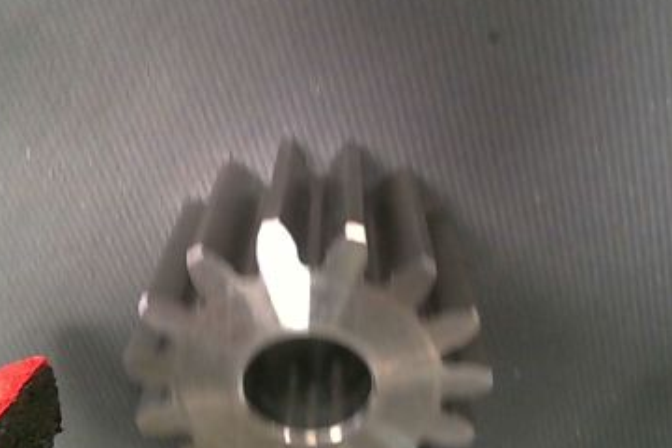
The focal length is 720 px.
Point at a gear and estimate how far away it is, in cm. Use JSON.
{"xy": [307, 308], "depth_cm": 7.9}
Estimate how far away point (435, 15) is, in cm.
9.0
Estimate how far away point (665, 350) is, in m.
0.11
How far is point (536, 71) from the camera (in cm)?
9.3
